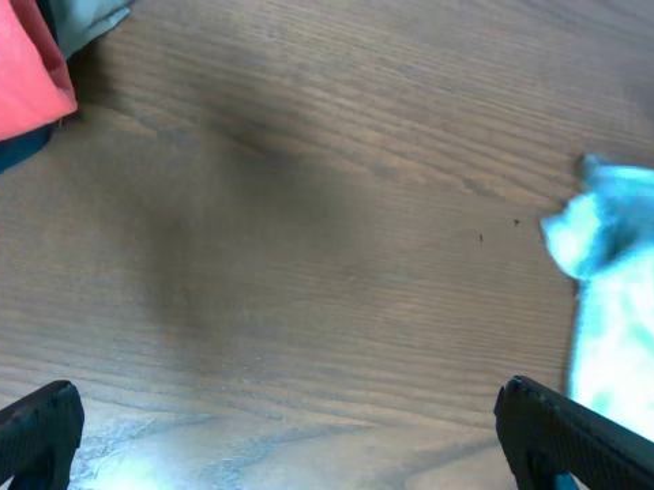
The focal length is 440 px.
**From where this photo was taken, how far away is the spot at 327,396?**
It's roughly 0.296 m from the lens.

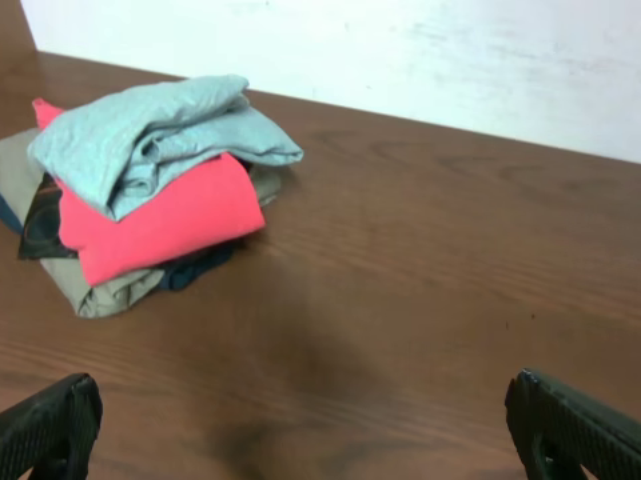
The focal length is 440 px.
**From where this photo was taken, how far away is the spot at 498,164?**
It's roughly 0.687 m from the lens.

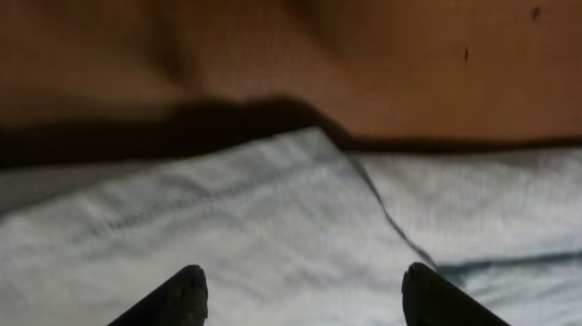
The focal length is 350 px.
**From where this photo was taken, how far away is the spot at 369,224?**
It's roughly 0.186 m from the lens.

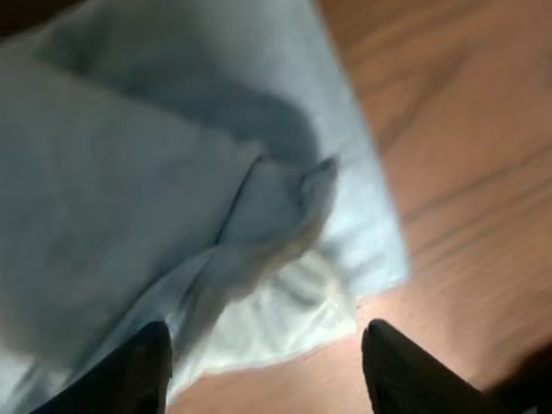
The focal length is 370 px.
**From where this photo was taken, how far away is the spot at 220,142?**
It's roughly 0.146 m from the lens.

